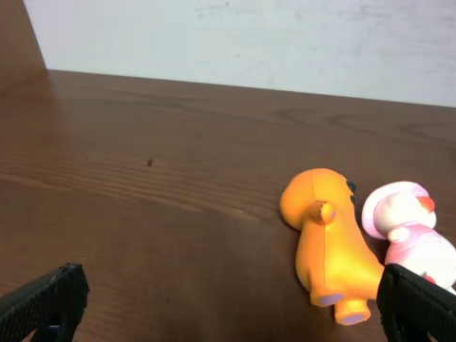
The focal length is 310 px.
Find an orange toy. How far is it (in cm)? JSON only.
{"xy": [340, 269], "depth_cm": 22.2}
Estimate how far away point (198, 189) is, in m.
0.364
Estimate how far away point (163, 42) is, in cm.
59.2
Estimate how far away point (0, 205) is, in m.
0.338
